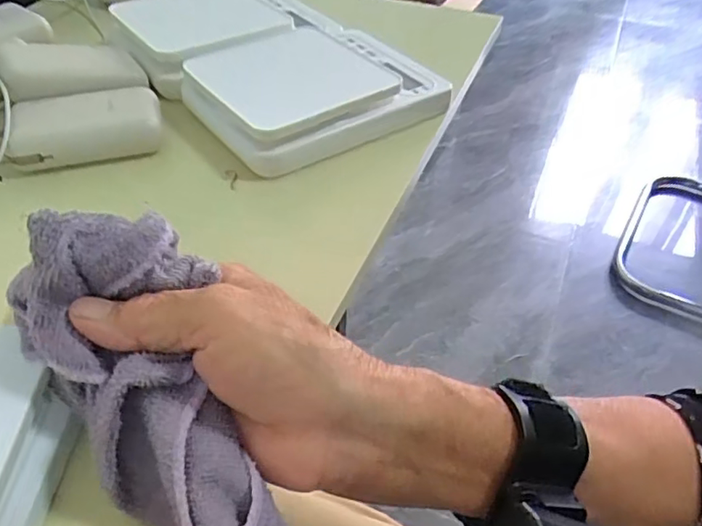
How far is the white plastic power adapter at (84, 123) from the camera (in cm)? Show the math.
Edge pixels: (7, 141), (162, 120)
True span ≈ 11.2 cm
Span in the image = √((162 − 7)² + (141 − 120)²) = 156 px
Focal length ≈ 570 px
Distance from the camera = focal length × true span / span in the image = 570 × 11.2 / 156 = 40.9 cm
